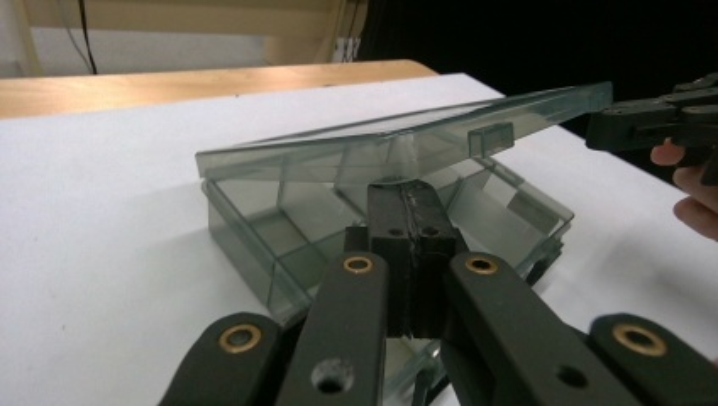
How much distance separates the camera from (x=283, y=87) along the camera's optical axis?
1.424 feet

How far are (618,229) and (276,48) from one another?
215.5 centimetres

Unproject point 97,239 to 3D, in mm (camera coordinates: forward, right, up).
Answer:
(186, -133, -18)

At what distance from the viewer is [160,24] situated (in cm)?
129.9

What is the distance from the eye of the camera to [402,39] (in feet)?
4.537

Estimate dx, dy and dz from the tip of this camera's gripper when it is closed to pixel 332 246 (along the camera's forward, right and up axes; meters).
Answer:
(0.061, -0.022, -0.018)

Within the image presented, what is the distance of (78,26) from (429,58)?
3.804 ft

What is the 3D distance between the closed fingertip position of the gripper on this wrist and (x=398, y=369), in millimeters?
61

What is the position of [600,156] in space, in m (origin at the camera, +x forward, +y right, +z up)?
(0.457, 0.302, 0.059)

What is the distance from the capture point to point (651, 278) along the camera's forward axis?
0.285m

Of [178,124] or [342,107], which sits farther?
[342,107]

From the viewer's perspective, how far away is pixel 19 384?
0.433ft

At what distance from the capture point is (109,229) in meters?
0.192

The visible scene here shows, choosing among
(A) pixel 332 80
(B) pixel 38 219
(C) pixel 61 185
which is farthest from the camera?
(A) pixel 332 80

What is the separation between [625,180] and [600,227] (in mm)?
143

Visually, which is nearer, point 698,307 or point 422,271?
point 422,271

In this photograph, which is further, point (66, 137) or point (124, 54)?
point (124, 54)

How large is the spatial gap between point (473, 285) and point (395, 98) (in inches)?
15.66

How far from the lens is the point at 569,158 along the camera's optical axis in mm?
431

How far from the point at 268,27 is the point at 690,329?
1.665 metres

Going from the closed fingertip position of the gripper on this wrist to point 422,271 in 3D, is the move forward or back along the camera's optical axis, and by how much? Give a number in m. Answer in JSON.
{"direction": "back", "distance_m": 0.036}

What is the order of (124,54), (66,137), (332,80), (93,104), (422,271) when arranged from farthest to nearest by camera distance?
(124,54) > (332,80) > (93,104) > (66,137) > (422,271)

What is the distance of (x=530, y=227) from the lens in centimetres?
21.9

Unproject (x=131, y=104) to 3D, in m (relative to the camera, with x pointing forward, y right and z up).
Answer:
(0.324, -0.202, 0.088)

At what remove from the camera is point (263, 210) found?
226 mm

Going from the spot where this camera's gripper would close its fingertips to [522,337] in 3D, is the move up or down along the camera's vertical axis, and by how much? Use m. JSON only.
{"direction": "down", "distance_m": 0.017}

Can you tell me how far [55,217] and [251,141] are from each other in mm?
137
